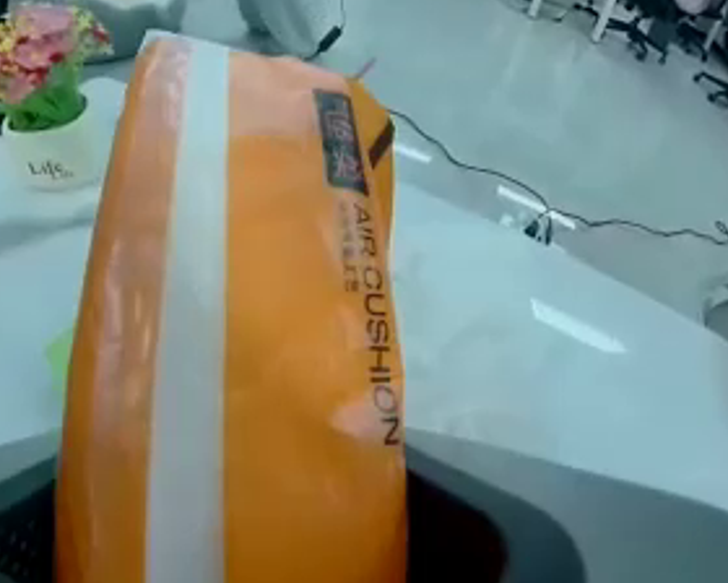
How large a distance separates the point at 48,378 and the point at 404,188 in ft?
1.30

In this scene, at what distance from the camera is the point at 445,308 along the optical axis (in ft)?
1.20

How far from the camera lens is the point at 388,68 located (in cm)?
154.2

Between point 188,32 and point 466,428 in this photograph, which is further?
point 188,32

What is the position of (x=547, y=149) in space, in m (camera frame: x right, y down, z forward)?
(0.692, -0.491, 1.409)

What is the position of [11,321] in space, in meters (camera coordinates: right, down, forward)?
(-0.299, 0.038, 0.254)

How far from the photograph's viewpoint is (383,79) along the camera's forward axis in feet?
4.86

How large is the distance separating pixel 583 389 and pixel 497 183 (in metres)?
0.98

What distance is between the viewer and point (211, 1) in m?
1.77

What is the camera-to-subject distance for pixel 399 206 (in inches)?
16.56

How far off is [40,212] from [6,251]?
5.8 cm

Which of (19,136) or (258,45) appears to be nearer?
(19,136)

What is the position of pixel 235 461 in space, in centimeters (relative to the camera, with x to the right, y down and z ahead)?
(-1.8, 2.6, 5.6)

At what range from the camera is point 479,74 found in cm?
168.3

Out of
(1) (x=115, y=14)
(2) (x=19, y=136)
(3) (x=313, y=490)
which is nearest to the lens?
(3) (x=313, y=490)

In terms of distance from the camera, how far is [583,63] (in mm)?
2104

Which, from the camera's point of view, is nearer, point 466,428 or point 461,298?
point 466,428

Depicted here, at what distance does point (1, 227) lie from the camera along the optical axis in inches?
11.54

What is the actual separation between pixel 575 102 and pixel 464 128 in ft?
2.62

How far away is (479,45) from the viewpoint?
1909mm

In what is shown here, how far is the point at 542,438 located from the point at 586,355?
9.9 cm

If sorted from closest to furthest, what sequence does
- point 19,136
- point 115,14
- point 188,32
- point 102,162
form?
1. point 19,136
2. point 102,162
3. point 115,14
4. point 188,32

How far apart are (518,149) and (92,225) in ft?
4.57
